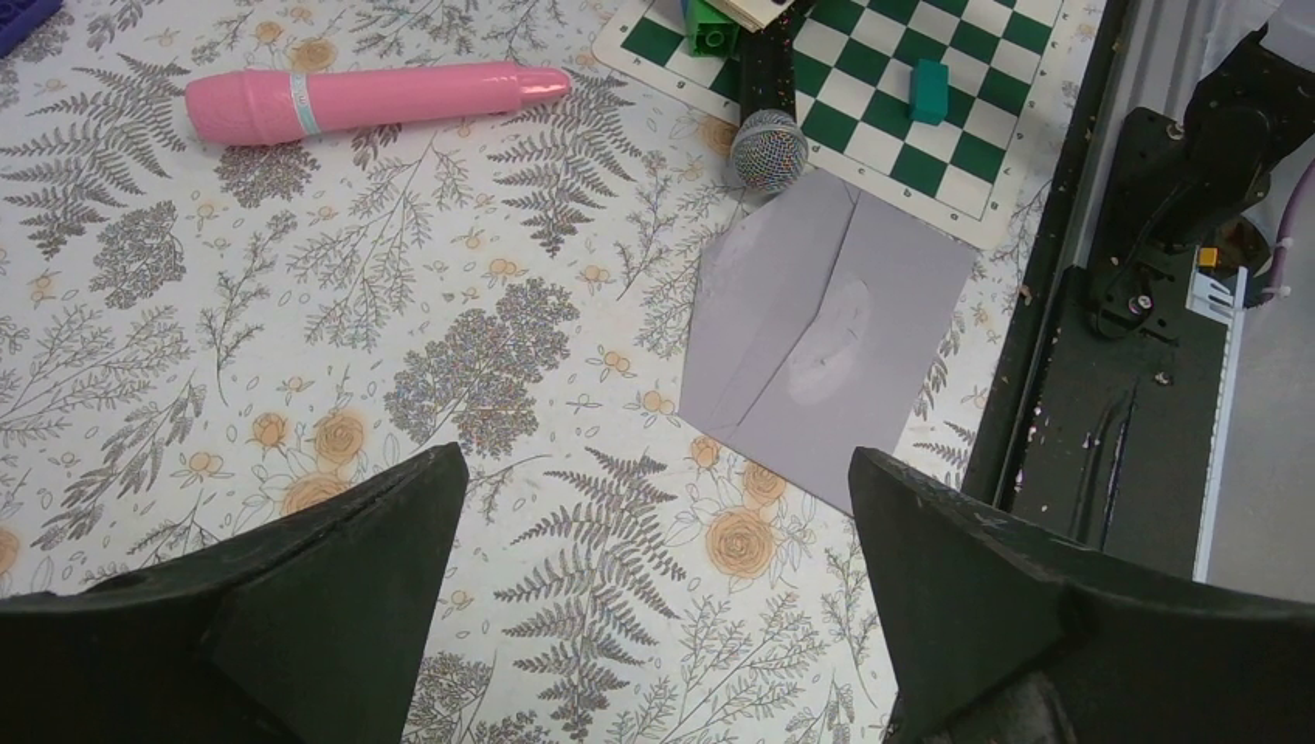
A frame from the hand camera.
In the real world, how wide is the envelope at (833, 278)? 16.2 cm
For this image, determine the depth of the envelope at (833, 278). 45.2 cm
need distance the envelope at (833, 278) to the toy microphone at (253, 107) 38.2 cm
